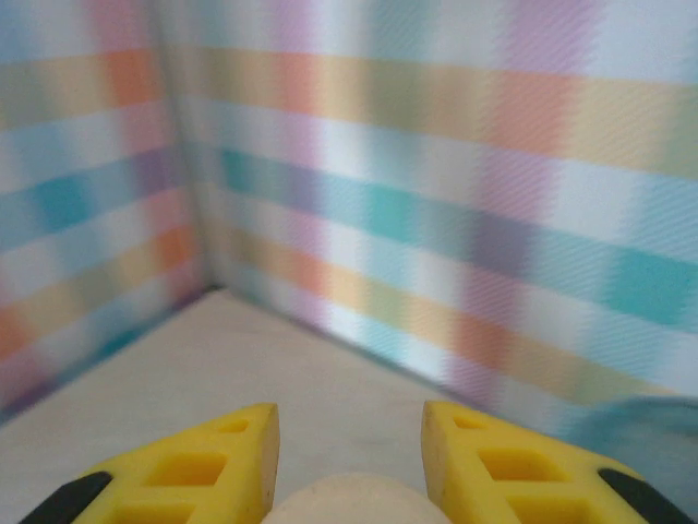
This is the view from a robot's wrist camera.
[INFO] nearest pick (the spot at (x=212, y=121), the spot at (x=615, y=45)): spot at (x=615, y=45)
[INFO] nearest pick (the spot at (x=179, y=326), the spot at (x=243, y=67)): spot at (x=243, y=67)
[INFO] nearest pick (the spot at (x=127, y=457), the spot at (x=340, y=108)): spot at (x=127, y=457)
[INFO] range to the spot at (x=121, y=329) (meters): 0.899
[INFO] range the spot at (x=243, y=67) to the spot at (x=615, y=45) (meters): 0.527
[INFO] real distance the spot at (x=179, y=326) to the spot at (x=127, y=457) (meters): 0.894
